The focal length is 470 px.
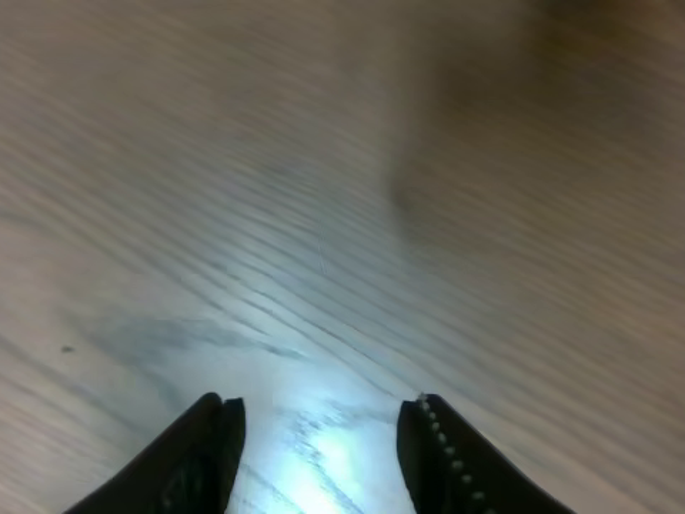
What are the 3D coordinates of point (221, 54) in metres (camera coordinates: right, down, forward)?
(-0.052, -0.087, 0.197)

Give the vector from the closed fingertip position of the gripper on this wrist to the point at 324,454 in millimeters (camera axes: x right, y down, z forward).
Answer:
(-4, 62, 128)

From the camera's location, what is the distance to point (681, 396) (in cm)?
20.4

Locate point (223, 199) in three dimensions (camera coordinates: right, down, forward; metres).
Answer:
(-0.054, -0.026, 0.207)

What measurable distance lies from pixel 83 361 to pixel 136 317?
3.9 centimetres

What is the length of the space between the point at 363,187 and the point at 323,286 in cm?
4.7

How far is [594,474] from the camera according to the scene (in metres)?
0.213

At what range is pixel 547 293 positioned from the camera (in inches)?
7.94

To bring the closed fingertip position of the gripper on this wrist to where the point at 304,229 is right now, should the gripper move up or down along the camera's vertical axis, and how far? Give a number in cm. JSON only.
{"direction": "up", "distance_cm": 4.6}

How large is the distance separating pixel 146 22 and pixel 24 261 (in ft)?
0.423

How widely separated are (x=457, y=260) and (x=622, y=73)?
0.318 feet

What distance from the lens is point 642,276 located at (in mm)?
197

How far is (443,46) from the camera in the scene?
19.0 centimetres

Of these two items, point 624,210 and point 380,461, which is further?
point 380,461

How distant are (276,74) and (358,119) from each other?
4.0 cm

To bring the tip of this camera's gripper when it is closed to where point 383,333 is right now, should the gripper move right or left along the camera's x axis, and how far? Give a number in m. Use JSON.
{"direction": "right", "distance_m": 0.023}

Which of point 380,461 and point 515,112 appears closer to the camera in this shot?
point 515,112

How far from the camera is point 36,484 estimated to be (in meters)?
0.240

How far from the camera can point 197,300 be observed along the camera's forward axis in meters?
0.216

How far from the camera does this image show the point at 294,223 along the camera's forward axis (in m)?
0.206

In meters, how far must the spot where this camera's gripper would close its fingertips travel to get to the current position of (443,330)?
0.123

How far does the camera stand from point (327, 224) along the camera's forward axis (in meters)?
0.205

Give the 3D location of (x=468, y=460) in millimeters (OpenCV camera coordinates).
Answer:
(18, 29, 68)

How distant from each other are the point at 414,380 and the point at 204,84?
0.162 meters

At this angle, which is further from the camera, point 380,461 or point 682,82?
point 380,461
